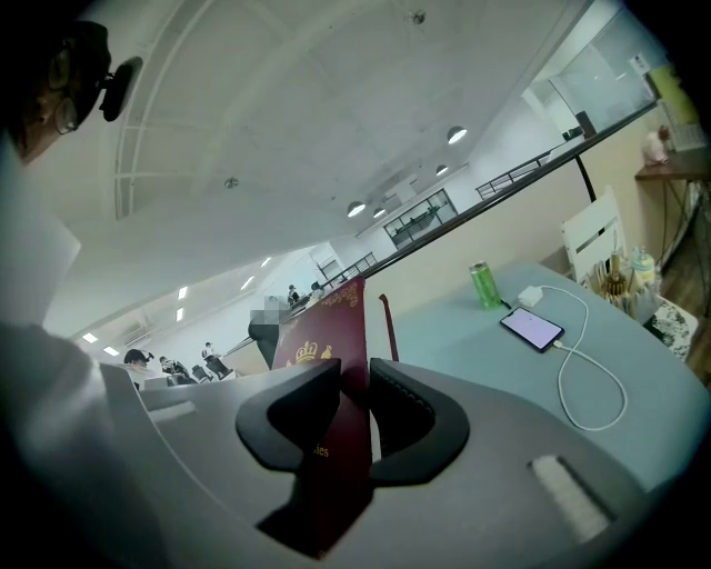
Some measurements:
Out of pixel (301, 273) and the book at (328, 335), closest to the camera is the book at (328, 335).
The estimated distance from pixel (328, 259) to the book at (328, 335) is 5.74 metres.
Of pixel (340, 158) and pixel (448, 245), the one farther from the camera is pixel (340, 158).
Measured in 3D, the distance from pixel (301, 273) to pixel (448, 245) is 5.45 metres.
